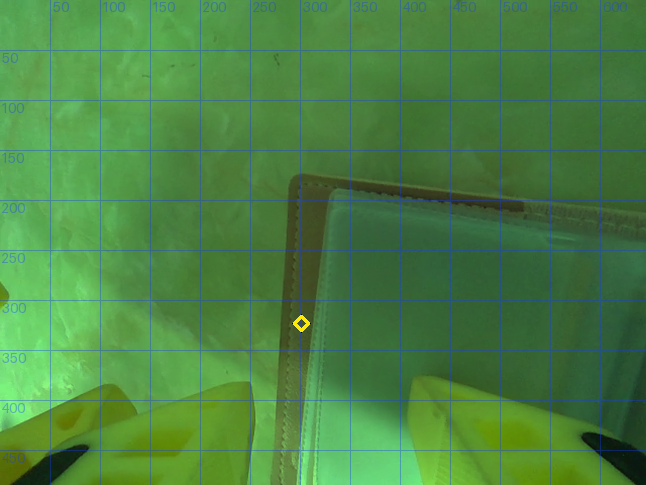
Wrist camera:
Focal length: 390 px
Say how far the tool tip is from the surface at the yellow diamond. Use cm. 3 cm
